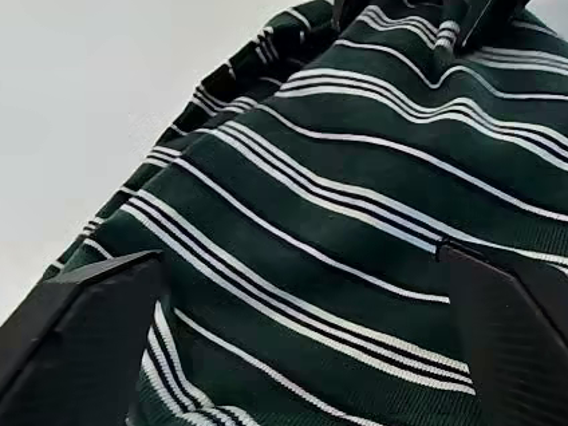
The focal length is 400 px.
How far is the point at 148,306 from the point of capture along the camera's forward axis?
0.292ft

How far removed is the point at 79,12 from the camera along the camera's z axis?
0.357 meters

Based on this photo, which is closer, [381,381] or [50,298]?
[50,298]

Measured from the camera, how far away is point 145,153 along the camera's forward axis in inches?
9.17

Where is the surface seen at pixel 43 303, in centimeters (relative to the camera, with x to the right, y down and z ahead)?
(-3.9, 1.5, 6.4)

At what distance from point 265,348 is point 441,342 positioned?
0.167ft

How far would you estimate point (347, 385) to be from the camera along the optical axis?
0.112 m

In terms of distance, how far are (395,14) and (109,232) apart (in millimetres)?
163

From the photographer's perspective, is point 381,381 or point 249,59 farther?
point 249,59

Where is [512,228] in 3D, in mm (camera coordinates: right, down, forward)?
(73, 5, 133)

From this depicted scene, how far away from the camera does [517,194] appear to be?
138 mm

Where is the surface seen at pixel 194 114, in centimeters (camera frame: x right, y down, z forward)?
(-4.9, -5.4, 22.4)

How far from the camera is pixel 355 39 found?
0.191m

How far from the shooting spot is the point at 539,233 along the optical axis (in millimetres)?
130

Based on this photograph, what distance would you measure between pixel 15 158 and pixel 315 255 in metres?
0.216

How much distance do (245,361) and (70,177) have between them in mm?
171

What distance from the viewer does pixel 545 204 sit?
0.135 m

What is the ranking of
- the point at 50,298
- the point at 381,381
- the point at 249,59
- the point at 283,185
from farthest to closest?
the point at 249,59, the point at 283,185, the point at 381,381, the point at 50,298

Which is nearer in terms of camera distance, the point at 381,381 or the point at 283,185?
the point at 381,381

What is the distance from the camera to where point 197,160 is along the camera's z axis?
0.159m

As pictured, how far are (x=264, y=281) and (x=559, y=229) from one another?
9.4cm

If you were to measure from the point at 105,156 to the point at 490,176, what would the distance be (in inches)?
7.93

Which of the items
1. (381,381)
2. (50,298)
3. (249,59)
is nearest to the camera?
(50,298)
